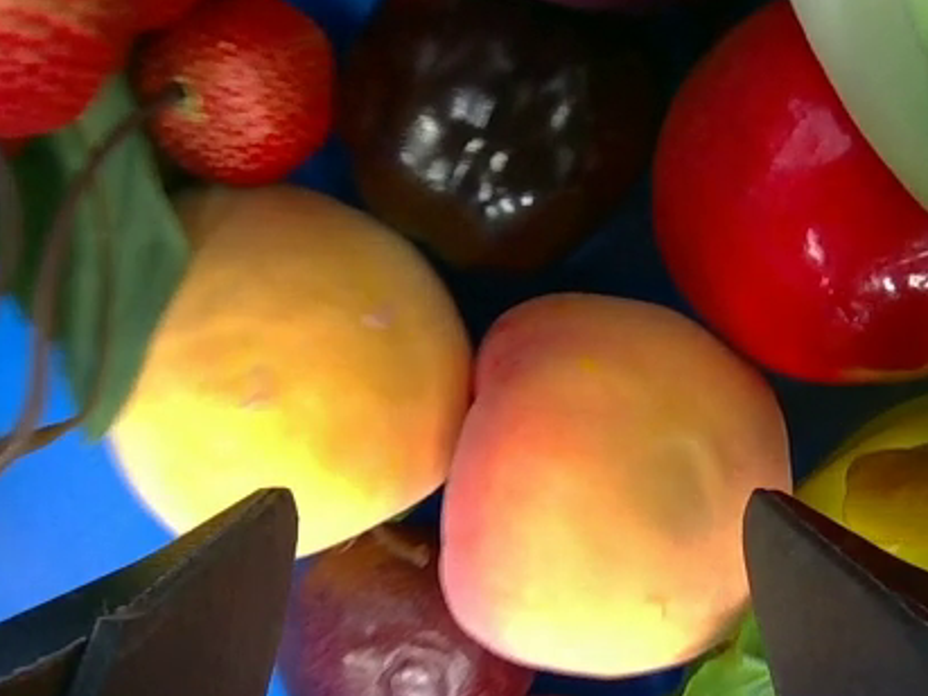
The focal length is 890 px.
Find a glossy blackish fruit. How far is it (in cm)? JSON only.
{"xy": [497, 116], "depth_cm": 16.1}
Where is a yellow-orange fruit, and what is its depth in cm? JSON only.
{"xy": [292, 358], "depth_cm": 15.7}
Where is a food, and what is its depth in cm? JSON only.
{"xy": [387, 647], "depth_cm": 20.0}
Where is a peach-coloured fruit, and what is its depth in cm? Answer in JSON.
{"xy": [613, 482], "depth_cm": 15.3}
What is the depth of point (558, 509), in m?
0.155
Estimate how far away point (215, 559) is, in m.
0.113
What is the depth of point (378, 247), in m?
0.173
